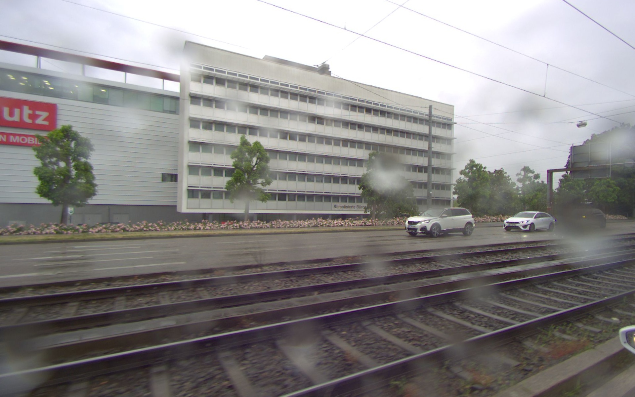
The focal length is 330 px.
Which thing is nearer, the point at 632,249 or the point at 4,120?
the point at 632,249

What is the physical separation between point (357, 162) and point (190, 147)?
30.5 metres

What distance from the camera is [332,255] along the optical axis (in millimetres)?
9600

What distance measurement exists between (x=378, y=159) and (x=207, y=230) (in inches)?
701

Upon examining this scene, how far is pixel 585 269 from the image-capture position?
8.25 m

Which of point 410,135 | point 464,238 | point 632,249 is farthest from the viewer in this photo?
point 410,135

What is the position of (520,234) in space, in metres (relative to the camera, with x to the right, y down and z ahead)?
(8.87, 1.44, 14.38)

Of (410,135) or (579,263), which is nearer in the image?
(579,263)

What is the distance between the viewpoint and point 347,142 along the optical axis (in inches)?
2466

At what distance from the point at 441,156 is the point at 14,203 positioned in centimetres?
8104

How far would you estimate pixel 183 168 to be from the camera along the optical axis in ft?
159

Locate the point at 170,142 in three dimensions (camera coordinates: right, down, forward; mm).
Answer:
(-28869, -10806, 63048)

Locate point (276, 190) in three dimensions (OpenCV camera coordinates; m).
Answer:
(-7.37, -1.79, 55.72)

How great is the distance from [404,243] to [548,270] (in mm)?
5587

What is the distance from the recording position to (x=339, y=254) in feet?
31.7

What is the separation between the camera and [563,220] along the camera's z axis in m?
28.1

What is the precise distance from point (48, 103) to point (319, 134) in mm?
45291

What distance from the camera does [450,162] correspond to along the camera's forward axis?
7673 centimetres

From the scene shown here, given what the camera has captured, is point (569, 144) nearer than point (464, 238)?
No

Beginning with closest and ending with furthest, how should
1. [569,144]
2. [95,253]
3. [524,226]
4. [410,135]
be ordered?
[95,253] < [524,226] < [569,144] < [410,135]

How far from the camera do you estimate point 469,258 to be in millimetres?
9845

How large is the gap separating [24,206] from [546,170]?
76.0 m

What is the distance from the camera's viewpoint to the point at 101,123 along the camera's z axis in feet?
189
